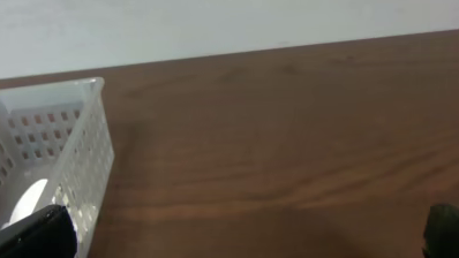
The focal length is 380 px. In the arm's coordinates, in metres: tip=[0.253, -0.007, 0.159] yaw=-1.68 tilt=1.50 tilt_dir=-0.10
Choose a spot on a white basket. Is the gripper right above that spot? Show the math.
White basket: at (29, 136)
Going straight down, the gripper lands: below the image
Offset right in the image ≈ -0.238 m
Offset up in the image ≈ 0.250 m
Image right, in the arm's axes = (cos(yaw), sin(yaw)) = (cos(-1.68), sin(-1.68)) = (-0.109, -0.994)
Image up, in the arm's axes = (-sin(yaw), cos(yaw)) = (0.994, -0.109)
Move = offset right × image right + offset up × image up = -0.238 × (-0.109, -0.994) + 0.250 × (0.994, -0.109) = (0.274, 0.209) m
Goal = tip + move = (0.253, -0.007) + (0.274, 0.209) = (0.527, 0.202) m
Distance to move = √(0.274² + 0.209²) = 0.345 m
Lined up (within 0.02 m)? 0.345 ≥ 0.02, so no
